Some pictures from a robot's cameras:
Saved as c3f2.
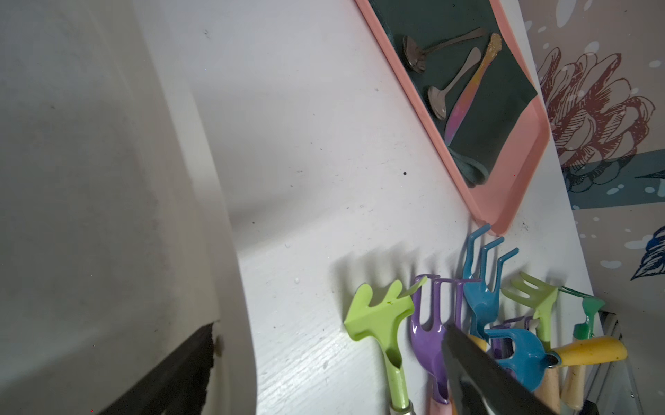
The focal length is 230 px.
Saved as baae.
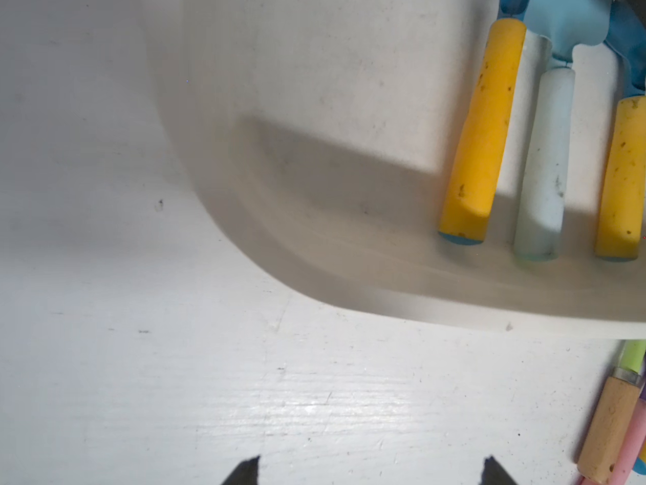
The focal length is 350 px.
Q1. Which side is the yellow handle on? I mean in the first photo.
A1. right

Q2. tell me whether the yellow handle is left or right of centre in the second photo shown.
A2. right

